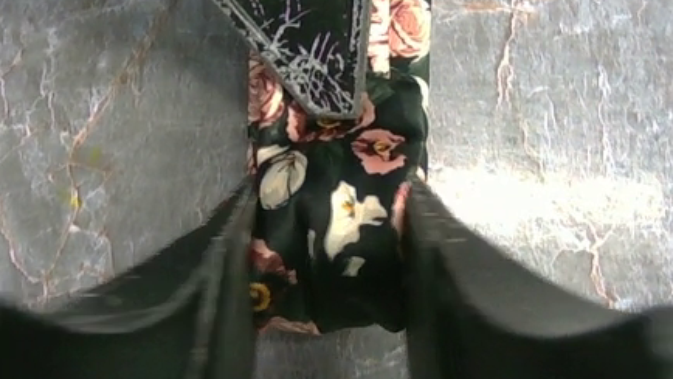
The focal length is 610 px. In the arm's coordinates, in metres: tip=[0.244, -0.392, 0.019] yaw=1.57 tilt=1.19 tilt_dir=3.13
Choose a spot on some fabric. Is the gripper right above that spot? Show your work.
Fabric: pixel (326, 261)
Spot straight below the gripper: (334, 188)
Gap right in the picture ≈ -0.001 m
Gap up in the picture ≈ -0.019 m
Picture right, in the arm's axes = (cos(yaw), sin(yaw)) = (cos(1.57), sin(1.57)) = (0.001, 1.000)
Picture up, in the arm's axes = (-sin(yaw), cos(yaw)) = (-1.000, 0.001)
Move = gap right · picture right + gap up · picture up = -0.001 · (0.001, 1.000) + (-0.019) · (-1.000, 0.001) = (0.019, -0.001) m
New position = tip + move = (0.244, -0.392) + (0.019, -0.001) = (0.263, -0.393) m
Distance to move = √(0.019² + (-0.001)²) = 0.019 m
Lined up (within 0.02 m)? 0.019 < 0.02, so yes
